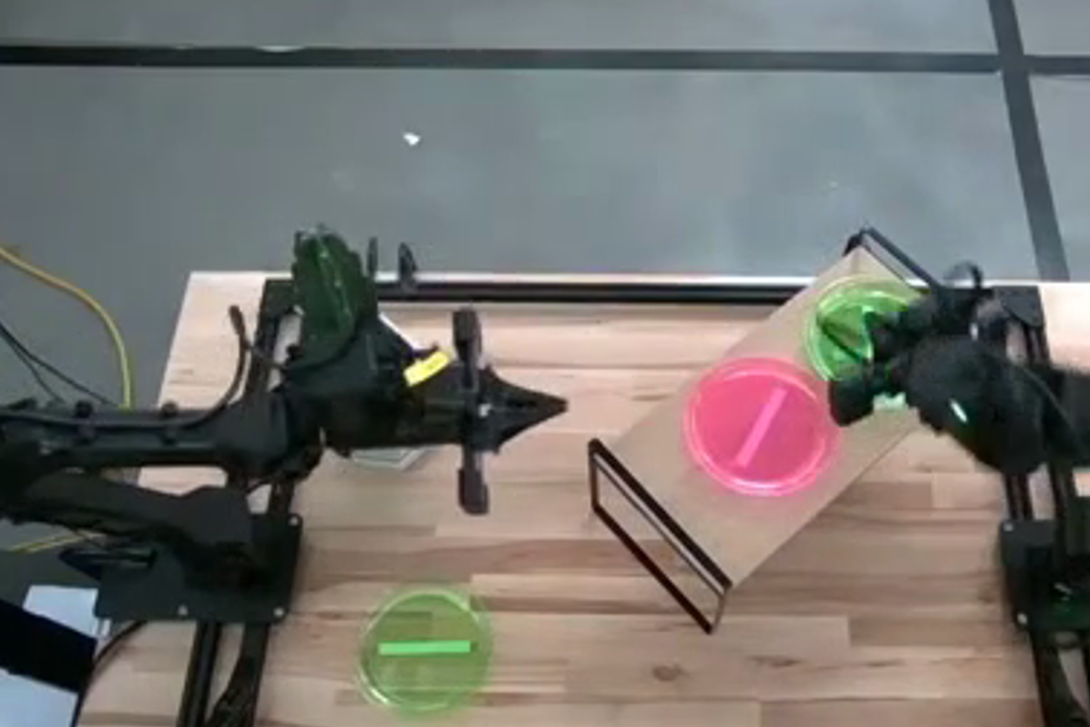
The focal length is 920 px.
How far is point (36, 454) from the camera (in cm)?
68.4
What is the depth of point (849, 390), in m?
0.800
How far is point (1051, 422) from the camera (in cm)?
71.6
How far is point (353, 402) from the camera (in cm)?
74.5
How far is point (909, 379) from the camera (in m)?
0.810
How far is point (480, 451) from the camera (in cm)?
81.8
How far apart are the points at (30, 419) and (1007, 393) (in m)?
0.739
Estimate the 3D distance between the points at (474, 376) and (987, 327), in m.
0.462
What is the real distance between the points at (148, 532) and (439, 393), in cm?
33.6
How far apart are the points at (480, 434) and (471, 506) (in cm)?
6.5
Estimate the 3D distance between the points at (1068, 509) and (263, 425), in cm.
77.1
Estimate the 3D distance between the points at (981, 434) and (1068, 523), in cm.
26.9
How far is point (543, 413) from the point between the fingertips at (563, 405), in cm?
2.2
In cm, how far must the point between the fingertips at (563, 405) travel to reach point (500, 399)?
5.8
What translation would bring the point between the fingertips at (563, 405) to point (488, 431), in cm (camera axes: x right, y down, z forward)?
-6.2, 2.4, -3.7
